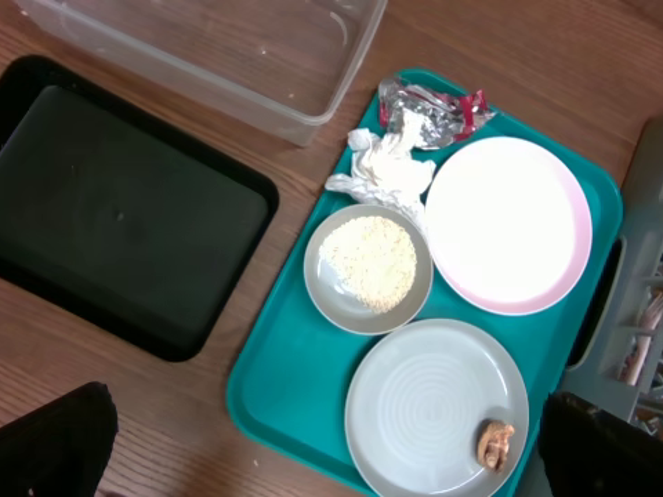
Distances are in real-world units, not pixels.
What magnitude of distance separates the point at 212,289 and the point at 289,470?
18.9cm

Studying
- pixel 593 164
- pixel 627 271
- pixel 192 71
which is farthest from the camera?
pixel 593 164

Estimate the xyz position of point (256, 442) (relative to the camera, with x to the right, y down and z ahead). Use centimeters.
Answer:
(-7.2, 18.5, 42.7)

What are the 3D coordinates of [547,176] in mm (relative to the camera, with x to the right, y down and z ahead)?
(233, -78, 484)

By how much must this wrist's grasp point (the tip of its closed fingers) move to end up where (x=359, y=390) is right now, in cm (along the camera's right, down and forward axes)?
(2.9, 10.4, 34.2)

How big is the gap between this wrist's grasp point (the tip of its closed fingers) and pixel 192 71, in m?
0.335

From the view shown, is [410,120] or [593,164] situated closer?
[410,120]

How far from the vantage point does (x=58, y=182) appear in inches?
16.66

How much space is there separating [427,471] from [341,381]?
0.123 metres

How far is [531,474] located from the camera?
1.440 feet

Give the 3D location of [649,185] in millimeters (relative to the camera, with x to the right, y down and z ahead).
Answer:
(339, -67, 476)

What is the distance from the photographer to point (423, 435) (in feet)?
1.457

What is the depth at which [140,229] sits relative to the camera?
0.430 m

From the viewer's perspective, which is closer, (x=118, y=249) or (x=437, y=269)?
(x=118, y=249)

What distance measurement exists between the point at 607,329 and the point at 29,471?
49.1 cm

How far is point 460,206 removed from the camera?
47.3cm

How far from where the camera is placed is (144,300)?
1.391 feet

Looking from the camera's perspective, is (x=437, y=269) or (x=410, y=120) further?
(x=437, y=269)

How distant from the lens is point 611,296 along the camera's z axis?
45.5 cm

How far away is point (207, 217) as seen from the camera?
0.440 m

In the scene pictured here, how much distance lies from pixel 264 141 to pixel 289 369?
0.752 ft

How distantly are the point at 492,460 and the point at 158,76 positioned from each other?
1.598ft

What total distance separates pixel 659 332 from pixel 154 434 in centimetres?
46.3

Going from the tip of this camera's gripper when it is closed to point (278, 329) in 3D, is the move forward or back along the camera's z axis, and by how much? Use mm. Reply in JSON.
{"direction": "forward", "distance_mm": 344}

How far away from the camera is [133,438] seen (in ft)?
1.349

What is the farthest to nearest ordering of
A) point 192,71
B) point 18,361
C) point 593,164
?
point 593,164 > point 18,361 > point 192,71

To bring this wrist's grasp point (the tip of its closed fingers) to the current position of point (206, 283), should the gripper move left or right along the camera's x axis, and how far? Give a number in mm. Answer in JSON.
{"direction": "left", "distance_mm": 119}
